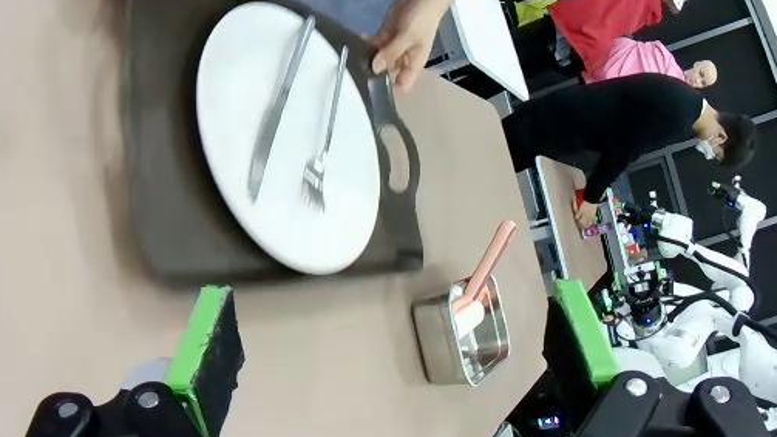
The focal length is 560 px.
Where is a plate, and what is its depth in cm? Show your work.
Position in the image: (251, 45)
Opposite edges: (241, 7), (334, 272)
Span in pixels = sqrt((334 - 241)**2 + (272 - 7)**2) = 281 px
Actual span ~ 26.1 cm
Depth = focal length * actual span / span in pixels = 560 * 26.1 / 281 = 52.0 cm
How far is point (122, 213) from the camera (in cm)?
34.4
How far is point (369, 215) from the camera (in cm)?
58.6
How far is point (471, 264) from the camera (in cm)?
86.1
